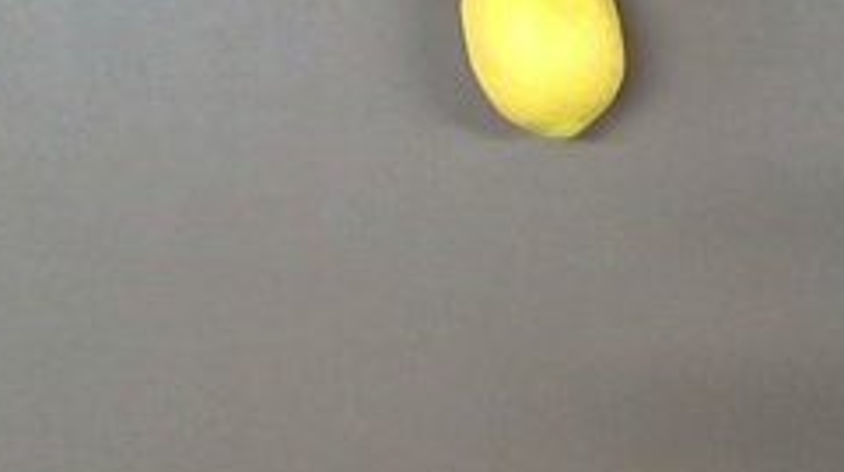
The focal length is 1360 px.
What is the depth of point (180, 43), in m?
0.592
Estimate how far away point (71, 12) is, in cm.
59.2
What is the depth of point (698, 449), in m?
0.609
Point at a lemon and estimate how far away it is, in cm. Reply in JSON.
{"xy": [544, 40], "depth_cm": 53.0}
